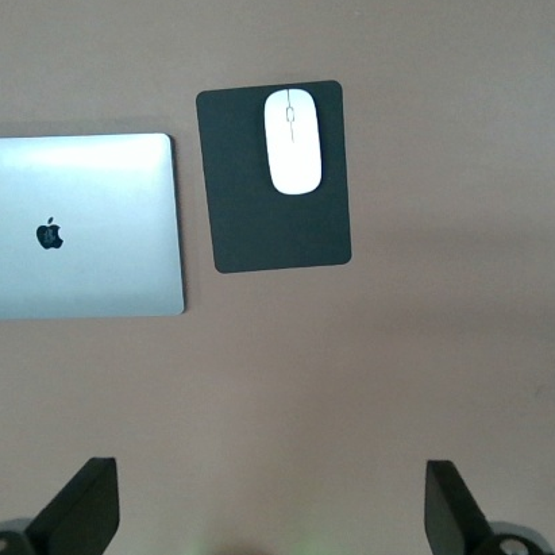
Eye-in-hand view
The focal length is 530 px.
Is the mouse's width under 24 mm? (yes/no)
no
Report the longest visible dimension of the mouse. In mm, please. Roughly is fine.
114 mm
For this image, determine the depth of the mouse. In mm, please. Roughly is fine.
582 mm
